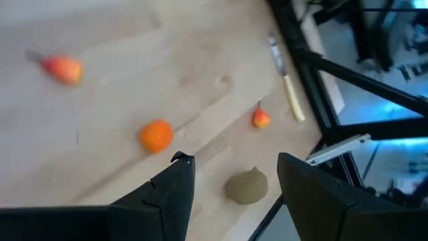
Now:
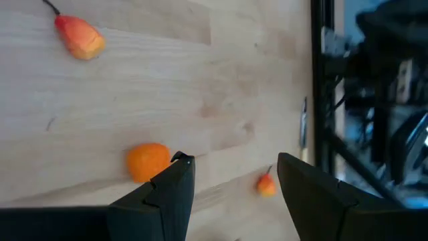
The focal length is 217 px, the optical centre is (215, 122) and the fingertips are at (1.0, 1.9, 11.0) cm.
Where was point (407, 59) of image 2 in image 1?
out of view
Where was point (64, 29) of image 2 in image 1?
[53, 70]
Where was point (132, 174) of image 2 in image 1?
[148, 148]
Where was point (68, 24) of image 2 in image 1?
[55, 66]
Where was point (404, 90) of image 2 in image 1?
out of view
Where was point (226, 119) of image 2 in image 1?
[203, 80]
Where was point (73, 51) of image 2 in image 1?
[65, 82]
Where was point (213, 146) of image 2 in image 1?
[202, 106]
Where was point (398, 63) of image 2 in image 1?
out of view
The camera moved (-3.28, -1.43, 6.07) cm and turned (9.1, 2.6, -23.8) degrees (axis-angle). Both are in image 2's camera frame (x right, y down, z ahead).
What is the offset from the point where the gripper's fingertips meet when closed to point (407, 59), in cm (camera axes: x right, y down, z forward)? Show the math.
In image 1: out of view, so can't triangulate
Depth ≈ 24.3 cm
Right of the camera ≈ 21.8 cm
Down from the camera ≈ -7.2 cm
Offset = (right, down, depth) − fingertips = (21.8, -7.2, 24.3) − (1.0, 1.9, 11.0) = (20.8, -9.1, 13.3) cm
If I closed now, would that point be between the fingertips? no
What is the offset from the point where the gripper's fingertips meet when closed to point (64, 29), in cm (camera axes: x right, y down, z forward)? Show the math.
In image 1: (53, 70)
Lens distortion: small, but the point shifts too little to triangulate reliably
Depth ≈ 16.8 cm
Right of the camera = (x − centre x) × depth / focal length = (64 − 215) × 16.8 / 217 = -11.7 cm
Down from the camera = (y − centre y) × depth / focal length = (29 − 122) × 16.8 / 217 = -7.2 cm
Offset = (right, down, depth) − fingertips = (-11.7, -7.2, 16.8) − (1.0, 1.9, 11.0) = (-12.7, -9.1, 5.8) cm
If I closed now, would that point be between the fingertips? no
